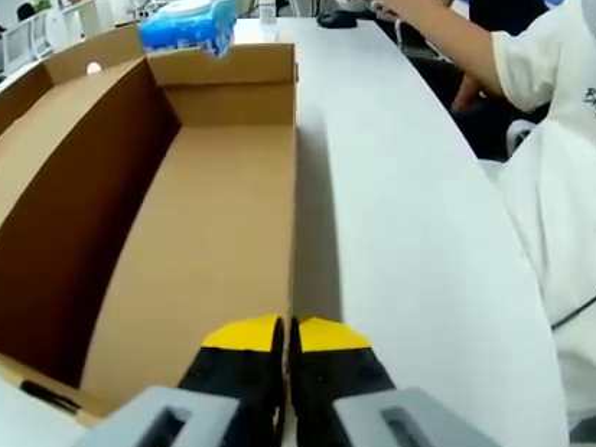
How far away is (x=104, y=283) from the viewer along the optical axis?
0.179m

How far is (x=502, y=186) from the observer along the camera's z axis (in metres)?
0.281

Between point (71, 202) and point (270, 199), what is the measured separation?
14.9 centimetres

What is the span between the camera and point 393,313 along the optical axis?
7.34 inches

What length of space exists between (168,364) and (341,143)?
0.819 ft

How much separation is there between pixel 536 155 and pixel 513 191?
0.189ft

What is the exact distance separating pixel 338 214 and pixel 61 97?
28.4 cm

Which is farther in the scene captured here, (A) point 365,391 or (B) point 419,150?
(B) point 419,150

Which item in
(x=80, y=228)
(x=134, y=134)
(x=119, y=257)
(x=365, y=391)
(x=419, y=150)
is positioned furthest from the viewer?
(x=419, y=150)

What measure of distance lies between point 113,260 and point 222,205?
0.097 metres

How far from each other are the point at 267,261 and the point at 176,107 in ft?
0.657

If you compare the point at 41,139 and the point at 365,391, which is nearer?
the point at 365,391

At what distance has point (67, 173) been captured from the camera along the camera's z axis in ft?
0.501

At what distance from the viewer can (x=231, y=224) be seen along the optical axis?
0.732 feet

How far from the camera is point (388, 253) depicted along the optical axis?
216 millimetres

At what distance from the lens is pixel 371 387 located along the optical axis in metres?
0.072

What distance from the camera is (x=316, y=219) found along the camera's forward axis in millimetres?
236

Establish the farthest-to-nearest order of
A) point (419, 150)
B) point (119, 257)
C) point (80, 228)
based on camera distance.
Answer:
1. point (419, 150)
2. point (119, 257)
3. point (80, 228)

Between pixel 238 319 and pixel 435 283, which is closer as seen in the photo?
pixel 238 319

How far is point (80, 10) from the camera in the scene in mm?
2632

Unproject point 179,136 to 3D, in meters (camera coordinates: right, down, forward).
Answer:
(-0.126, -0.091, 0.296)

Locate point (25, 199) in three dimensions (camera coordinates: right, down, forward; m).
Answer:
(-0.146, -0.007, 0.114)

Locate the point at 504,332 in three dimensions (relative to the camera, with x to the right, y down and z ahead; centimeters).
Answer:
(14.6, 8.2, 17.0)
